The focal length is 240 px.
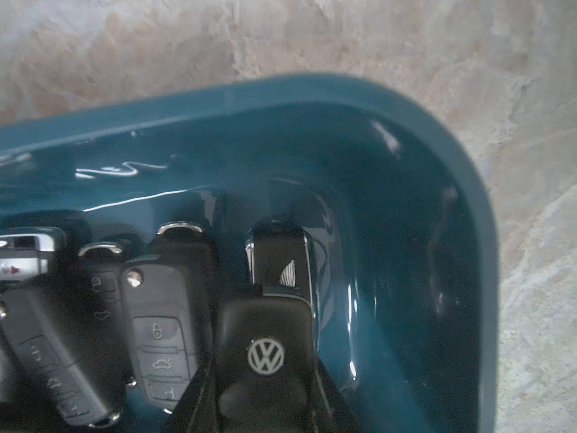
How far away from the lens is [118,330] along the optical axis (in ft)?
0.341

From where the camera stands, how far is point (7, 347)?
0.086 m

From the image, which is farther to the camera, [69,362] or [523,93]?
[523,93]

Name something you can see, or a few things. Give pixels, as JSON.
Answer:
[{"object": "dark teal storage box", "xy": [260, 93]}]

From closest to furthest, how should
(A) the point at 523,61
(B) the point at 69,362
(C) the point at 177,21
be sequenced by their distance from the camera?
(B) the point at 69,362 < (C) the point at 177,21 < (A) the point at 523,61

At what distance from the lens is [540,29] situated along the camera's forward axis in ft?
0.436

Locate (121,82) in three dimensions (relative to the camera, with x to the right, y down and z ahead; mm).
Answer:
(-80, -59, 108)

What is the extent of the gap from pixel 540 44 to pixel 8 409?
0.938 feet

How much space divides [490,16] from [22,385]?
26.1cm

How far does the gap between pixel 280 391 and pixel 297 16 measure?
143 mm

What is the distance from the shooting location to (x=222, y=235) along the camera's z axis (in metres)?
0.120

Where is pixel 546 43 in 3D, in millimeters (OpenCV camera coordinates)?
(122, -76, 134)

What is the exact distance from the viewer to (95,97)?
10.8cm

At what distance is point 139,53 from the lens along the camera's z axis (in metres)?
0.108

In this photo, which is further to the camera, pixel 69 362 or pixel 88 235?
pixel 88 235

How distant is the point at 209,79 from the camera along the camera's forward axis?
0.113 meters

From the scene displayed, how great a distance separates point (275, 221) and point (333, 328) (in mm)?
65

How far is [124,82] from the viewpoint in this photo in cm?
10.9
